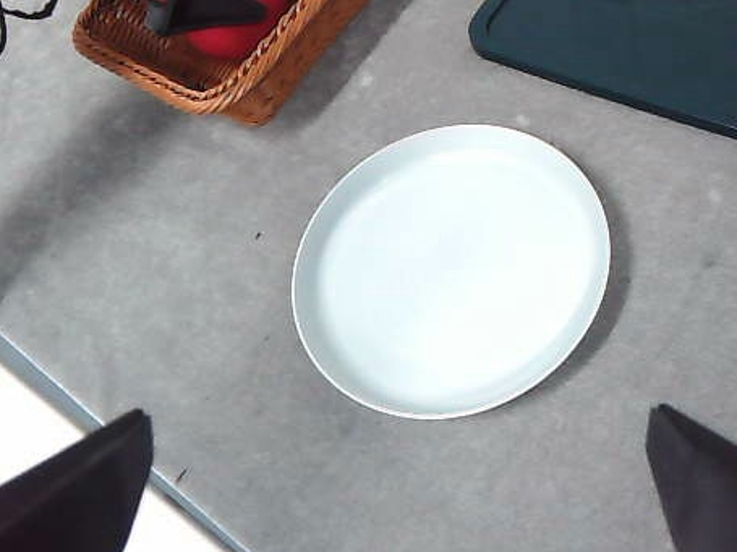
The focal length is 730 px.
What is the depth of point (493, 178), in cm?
44.5
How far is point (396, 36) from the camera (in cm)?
53.4
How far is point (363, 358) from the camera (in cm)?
41.6
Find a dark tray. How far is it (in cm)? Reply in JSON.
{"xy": [734, 21], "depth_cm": 44.1}
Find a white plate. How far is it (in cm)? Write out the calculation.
Location: (454, 264)
Opposite edges: (304, 345), (597, 199)
Apparent span = √((597 - 304)² + (345 - 199)²) = 327 px
True span ≈ 18.4 cm
Distance from the camera = focal length · true span / apparent span = 730 · 18.4 / 327 = 41.1 cm
